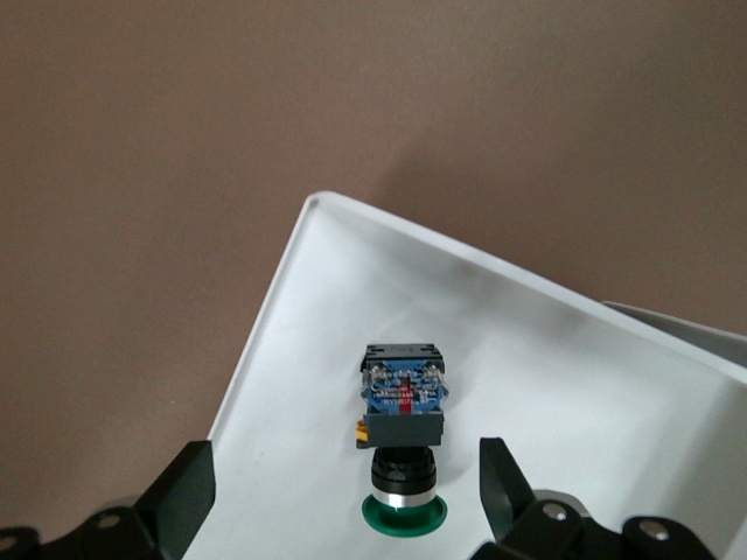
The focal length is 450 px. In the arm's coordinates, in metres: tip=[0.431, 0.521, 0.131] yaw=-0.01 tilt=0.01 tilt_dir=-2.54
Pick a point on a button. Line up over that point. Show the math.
Button: pixel (403, 438)
Going straight down, the gripper lands at: (355, 379)
Gap right in the image ≈ 0.022 m
Gap up in the image ≈ -0.014 m
Image right, in the arm's axes = (cos(yaw), sin(yaw)) = (cos(-0.01), sin(-0.01)) = (1.000, -0.010)
Image up, in the arm's axes = (-sin(yaw), cos(yaw)) = (0.010, 1.000)
Move = gap right × image right + gap up × image up = 0.022 × (1.000, -0.010) + (-0.014) × (0.010, 1.000) = (0.022, -0.014) m
Goal = tip + move = (0.431, 0.521) + (0.022, -0.014) = (0.453, 0.507) m
Distance to move = √(0.022² + (-0.014)²) = 0.026 m
Lined up to begin with (within 0.02 m)? 0.026 ≥ 0.02, so no
